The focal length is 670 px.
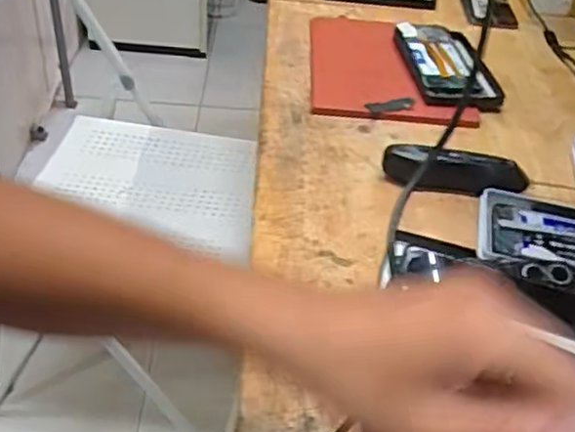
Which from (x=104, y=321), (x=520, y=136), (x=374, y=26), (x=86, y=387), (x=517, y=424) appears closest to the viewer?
(x=517, y=424)

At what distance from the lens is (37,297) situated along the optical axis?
14.09 inches

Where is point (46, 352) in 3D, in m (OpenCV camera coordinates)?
(-0.445, 0.251, 1.242)

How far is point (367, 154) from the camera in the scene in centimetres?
69.8

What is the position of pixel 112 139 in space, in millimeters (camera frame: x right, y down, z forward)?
(-300, -131, 1152)

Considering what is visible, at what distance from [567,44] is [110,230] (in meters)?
0.781

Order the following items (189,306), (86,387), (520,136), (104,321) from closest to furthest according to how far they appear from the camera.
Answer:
(189,306) → (104,321) → (520,136) → (86,387)

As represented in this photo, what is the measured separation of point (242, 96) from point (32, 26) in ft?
1.926

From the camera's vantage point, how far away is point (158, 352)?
1259mm

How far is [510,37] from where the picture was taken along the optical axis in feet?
3.196

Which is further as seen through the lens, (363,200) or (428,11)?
(428,11)

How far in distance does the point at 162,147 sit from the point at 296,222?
1.913 ft

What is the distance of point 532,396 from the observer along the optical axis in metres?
0.272

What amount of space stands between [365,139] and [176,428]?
69.9 centimetres

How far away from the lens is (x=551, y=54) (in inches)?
36.27

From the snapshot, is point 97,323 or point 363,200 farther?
point 363,200

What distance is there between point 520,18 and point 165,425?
89.6cm

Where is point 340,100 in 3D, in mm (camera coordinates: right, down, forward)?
(60, -132, 763)

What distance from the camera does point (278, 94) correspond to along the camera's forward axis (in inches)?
30.46

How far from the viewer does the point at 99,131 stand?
45.37 inches

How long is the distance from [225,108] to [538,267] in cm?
145.2

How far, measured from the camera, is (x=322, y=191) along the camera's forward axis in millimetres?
655
